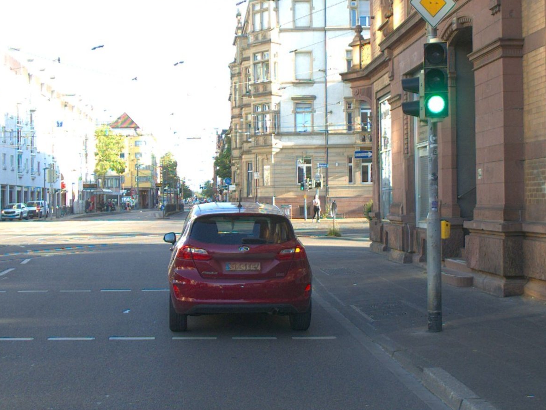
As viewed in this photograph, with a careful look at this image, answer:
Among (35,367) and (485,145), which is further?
(485,145)

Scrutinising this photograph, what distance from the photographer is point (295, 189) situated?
5910 centimetres

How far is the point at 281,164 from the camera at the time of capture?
59.1 metres

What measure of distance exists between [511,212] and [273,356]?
4806 millimetres

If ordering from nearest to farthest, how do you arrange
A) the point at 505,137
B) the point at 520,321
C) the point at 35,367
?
the point at 35,367 < the point at 520,321 < the point at 505,137

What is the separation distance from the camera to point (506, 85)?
35.7ft

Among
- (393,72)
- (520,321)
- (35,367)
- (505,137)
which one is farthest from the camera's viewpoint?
(393,72)

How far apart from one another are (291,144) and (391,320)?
49798 mm

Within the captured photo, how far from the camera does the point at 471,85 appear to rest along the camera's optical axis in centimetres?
1372

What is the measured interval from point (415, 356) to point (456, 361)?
46 centimetres

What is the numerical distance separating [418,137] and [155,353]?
994 cm

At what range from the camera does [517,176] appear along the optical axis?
1084 cm

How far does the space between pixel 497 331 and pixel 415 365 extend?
1830mm

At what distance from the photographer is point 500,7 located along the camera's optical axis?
1091 centimetres

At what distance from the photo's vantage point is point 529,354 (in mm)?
7040

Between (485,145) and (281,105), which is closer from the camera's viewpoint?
(485,145)

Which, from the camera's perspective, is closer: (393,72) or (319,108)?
(393,72)

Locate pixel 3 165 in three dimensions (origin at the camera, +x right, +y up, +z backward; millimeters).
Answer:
(-28438, 3973, -78544)

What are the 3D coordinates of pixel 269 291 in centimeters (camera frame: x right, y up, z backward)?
(-4, -89, -813)

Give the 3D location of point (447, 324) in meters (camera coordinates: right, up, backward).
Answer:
(2.11, -1.37, -9.12)

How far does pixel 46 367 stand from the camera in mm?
6965

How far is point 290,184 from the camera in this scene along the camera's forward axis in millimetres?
59149

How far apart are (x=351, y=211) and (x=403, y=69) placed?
4269 cm
